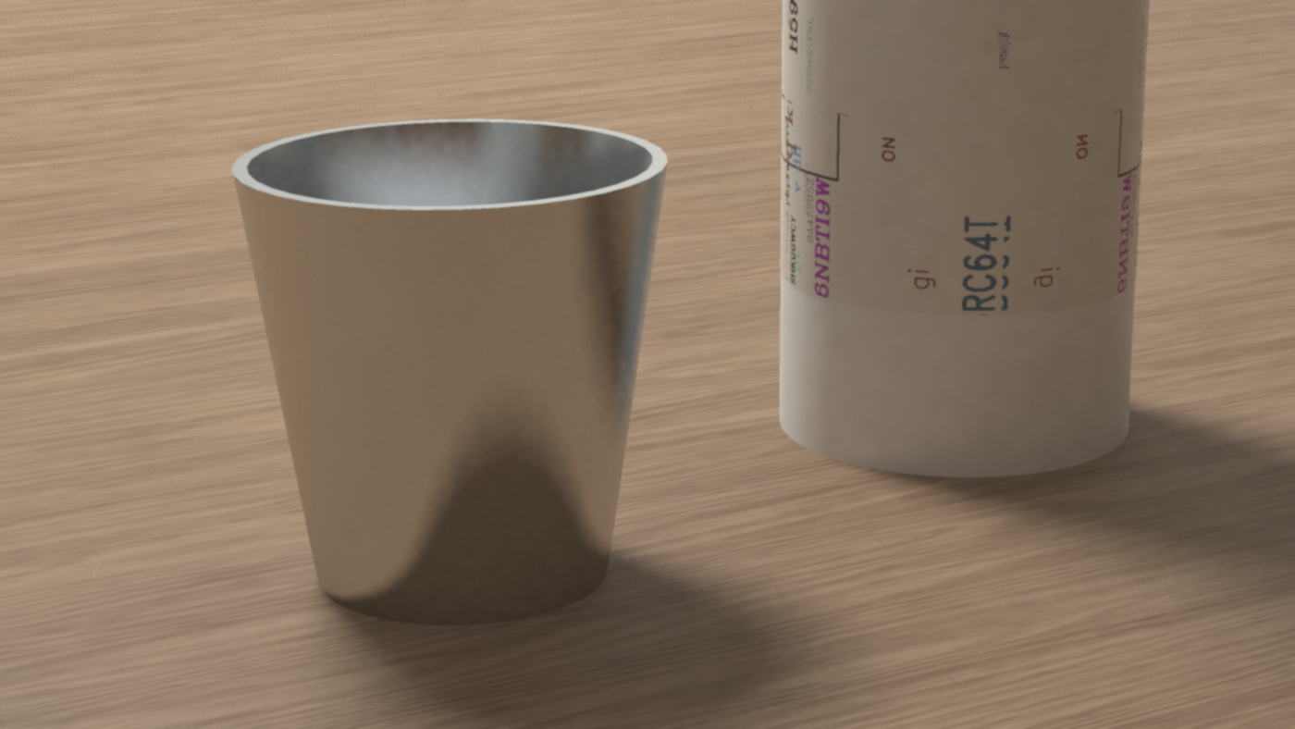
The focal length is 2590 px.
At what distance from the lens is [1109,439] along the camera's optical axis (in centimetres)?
63.3

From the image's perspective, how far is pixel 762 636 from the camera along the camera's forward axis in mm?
524

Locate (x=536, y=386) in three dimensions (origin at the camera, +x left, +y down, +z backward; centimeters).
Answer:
(2.2, 0.4, -51.2)

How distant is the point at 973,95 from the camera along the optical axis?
23.25 inches

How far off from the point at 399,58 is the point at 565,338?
69.4 centimetres

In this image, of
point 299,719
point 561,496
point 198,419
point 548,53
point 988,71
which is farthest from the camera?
point 548,53

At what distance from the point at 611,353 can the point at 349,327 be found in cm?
5.4

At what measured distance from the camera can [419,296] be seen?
19.65 inches

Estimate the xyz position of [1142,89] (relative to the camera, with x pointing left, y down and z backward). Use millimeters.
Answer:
(-119, -66, -621)

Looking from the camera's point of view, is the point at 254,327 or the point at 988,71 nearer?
the point at 988,71

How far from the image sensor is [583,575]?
541mm

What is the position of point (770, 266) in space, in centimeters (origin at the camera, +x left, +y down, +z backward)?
(-3.9, -3.1, -81.2)

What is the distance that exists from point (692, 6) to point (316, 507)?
0.828 metres

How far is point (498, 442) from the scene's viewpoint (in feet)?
1.686

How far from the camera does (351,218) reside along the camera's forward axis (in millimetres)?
496

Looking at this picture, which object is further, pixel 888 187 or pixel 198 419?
pixel 198 419

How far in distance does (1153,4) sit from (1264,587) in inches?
32.46

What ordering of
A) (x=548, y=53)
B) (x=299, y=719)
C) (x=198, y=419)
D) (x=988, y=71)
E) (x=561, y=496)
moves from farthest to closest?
(x=548, y=53)
(x=198, y=419)
(x=988, y=71)
(x=561, y=496)
(x=299, y=719)

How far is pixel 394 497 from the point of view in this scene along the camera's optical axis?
519 millimetres

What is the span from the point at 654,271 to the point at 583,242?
0.993 feet

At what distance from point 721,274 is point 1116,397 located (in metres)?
0.198

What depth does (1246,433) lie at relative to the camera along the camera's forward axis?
0.648 metres
